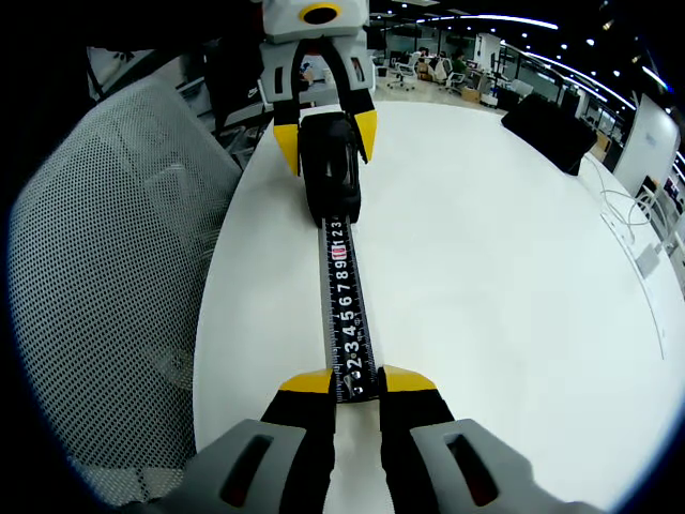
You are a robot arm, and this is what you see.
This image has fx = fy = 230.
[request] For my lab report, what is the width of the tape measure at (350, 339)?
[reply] 0.9 in
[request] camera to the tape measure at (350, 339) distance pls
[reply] 5.1 in
